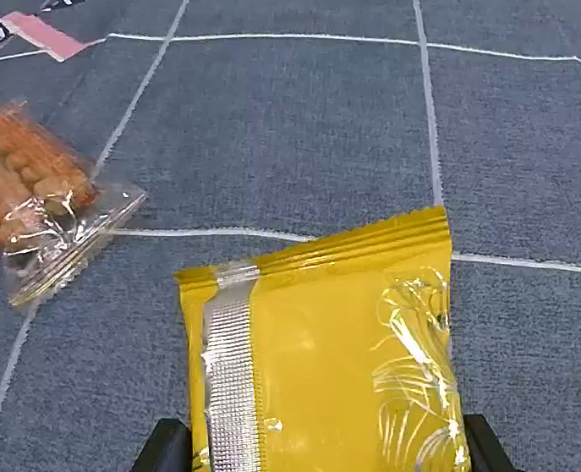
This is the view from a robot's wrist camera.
Query: Hey, which is nearer the camera, pixel column 160, row 244 or pixel column 183, row 284? Use a full sentence.
Result: Of pixel column 160, row 244 and pixel column 183, row 284, the lower depth value goes to pixel column 183, row 284.
Query: What is the distance between the camera and pixel column 227, row 46? Use a full sentence.
Result: Seen from the camera, pixel column 227, row 46 lies at a depth of 239mm.
Query: Pixel column 255, row 262 closer than 270mm to the lens?
Result: Yes.
Query: Looking at this photo, what's the depth of pixel column 147, row 174? Use a full sentence.
Result: Pixel column 147, row 174 is at a depth of 185mm.
Query: What distance is pixel column 170, row 359 from the camera at? Use a full sentence.
Result: Relative to the camera, pixel column 170, row 359 sits at a depth of 137mm.
Query: Estimate the distance from the camera to pixel column 159, row 333. Use a full sentence.
Result: From where the picture was taken, pixel column 159, row 333 is about 142mm away.
